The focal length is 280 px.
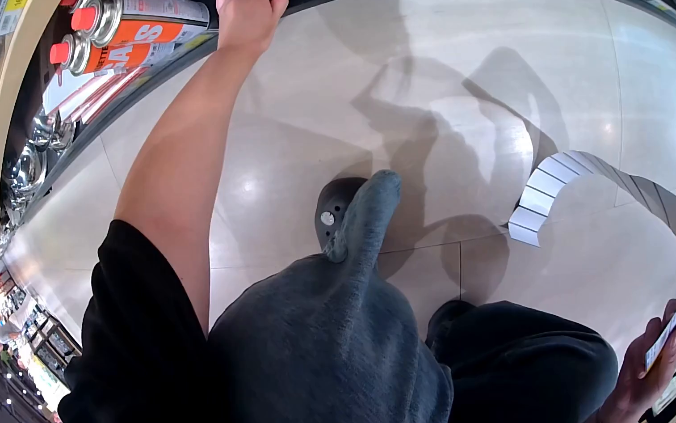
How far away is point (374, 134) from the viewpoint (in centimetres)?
41.5

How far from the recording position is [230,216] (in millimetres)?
547

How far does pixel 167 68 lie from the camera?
1.041 feet

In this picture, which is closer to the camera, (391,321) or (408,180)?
(391,321)

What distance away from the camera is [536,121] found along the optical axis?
351mm

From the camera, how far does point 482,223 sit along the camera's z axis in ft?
1.48

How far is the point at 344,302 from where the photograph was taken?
137 mm

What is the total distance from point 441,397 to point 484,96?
15.81 inches

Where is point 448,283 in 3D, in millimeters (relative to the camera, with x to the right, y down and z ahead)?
(233, 151, 530)

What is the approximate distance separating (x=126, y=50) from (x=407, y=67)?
39.1 cm

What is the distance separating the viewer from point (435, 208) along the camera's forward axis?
456 millimetres

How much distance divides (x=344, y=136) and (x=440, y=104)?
16.0cm

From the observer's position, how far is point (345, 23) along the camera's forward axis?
0.34 meters

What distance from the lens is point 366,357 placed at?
0.12 metres

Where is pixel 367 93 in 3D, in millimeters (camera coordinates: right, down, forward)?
(45, -179, 388)

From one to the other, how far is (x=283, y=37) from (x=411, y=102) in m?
0.23

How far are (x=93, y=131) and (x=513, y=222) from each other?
0.87 metres

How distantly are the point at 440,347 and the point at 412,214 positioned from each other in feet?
0.97

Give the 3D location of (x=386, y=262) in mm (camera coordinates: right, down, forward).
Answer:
(95, 99, 526)
